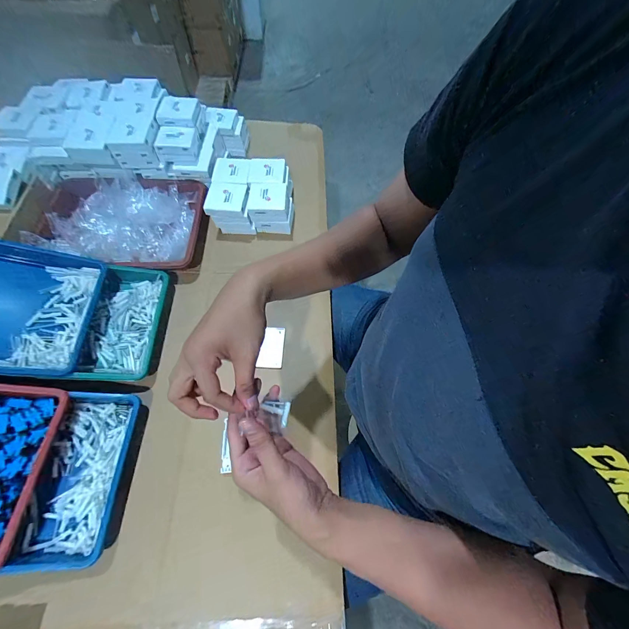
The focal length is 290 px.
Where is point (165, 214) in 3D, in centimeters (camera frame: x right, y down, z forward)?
(-34.5, -23.1, 66.7)

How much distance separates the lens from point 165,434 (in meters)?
0.54

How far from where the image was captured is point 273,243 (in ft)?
2.34

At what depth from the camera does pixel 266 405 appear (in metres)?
0.34

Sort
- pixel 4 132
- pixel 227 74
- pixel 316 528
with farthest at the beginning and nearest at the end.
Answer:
pixel 227 74, pixel 4 132, pixel 316 528

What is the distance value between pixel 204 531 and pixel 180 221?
633mm

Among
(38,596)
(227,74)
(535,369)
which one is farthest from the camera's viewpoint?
(227,74)

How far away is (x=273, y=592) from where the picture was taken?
1.452 feet

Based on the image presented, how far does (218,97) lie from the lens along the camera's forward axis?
203.4cm

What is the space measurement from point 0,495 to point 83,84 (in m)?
0.84

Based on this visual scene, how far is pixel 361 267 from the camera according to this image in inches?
16.07

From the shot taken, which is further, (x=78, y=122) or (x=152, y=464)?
(x=78, y=122)

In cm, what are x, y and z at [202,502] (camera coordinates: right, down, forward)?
(-20.5, 34.2, 52.5)

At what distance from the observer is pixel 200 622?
1.344 ft

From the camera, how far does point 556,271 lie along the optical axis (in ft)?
0.56

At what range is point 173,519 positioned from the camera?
1.626 feet

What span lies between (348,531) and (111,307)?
1.881 feet

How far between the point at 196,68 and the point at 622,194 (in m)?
2.30

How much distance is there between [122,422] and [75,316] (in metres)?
0.22

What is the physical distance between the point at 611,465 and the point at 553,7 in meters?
0.27

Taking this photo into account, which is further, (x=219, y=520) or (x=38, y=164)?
(x=38, y=164)

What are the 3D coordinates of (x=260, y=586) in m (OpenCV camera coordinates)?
(-0.085, 0.425, 0.450)

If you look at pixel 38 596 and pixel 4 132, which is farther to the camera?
pixel 4 132
